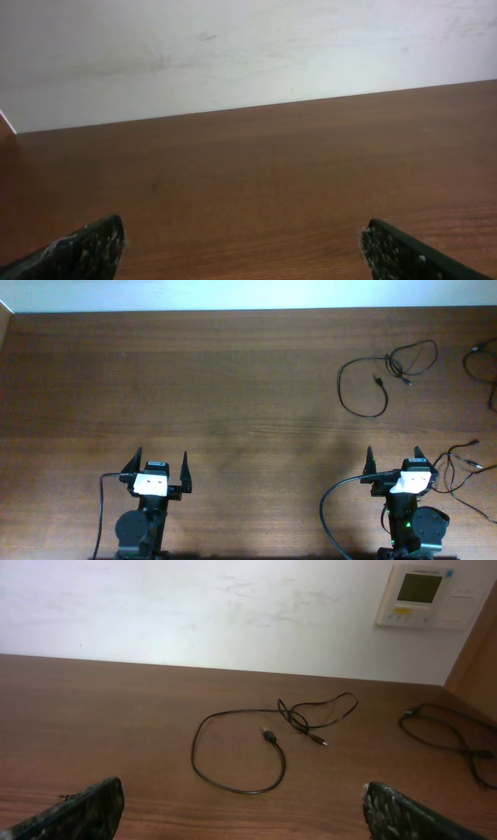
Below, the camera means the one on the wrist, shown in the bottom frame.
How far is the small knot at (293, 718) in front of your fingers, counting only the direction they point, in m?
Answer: 0.330m.
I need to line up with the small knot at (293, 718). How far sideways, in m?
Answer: 0.082m to the right.
